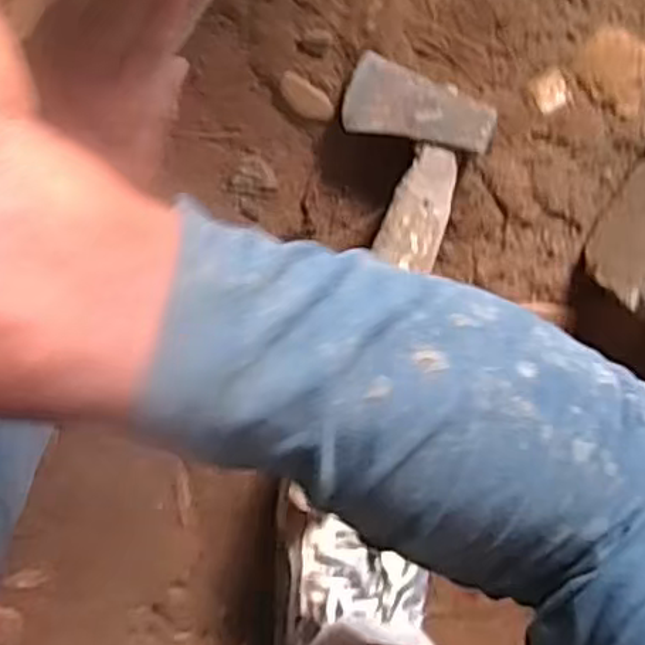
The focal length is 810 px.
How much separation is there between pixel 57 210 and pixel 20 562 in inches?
19.80

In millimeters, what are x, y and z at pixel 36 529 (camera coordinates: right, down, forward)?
(-197, 135, 596)

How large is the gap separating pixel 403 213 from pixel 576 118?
0.426 ft

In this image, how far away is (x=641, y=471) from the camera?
248 millimetres

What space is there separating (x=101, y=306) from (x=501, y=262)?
40.2cm

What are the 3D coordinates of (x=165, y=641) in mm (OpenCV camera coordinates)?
(-111, 215, 623)

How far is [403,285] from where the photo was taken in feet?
0.759

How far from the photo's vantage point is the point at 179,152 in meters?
0.510

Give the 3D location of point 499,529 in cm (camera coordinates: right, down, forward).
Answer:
(5.0, 5.5, 24.3)

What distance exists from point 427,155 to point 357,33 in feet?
0.288

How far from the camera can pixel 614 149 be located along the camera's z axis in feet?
1.694

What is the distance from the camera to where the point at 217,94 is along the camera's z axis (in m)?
0.498

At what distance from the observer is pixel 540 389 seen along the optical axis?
9.46 inches

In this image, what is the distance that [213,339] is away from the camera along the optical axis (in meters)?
0.186

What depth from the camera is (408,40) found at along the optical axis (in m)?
0.484

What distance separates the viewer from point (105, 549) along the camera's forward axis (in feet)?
1.959
